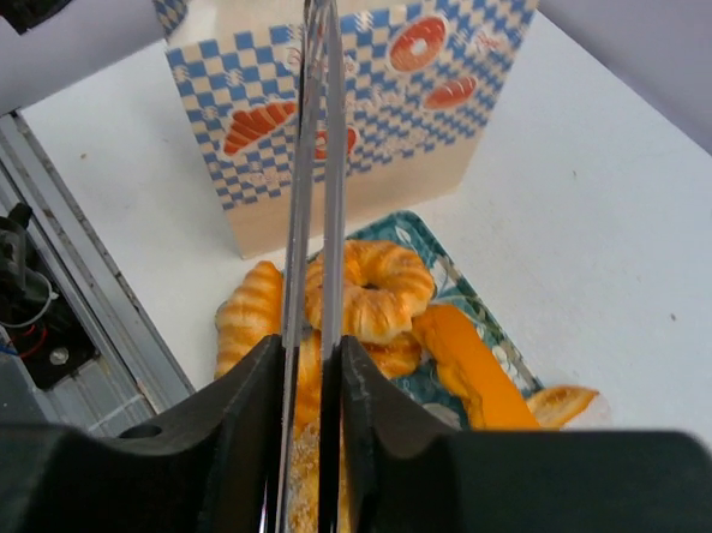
the tray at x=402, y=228 depth value ... 22 inches
approach-axis distance from the jaw tips to the bag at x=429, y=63 ... 11 inches
L/R offset from the jaws to the bag ... 3 inches right
end effector lateral offset to the tray ... 4 inches right
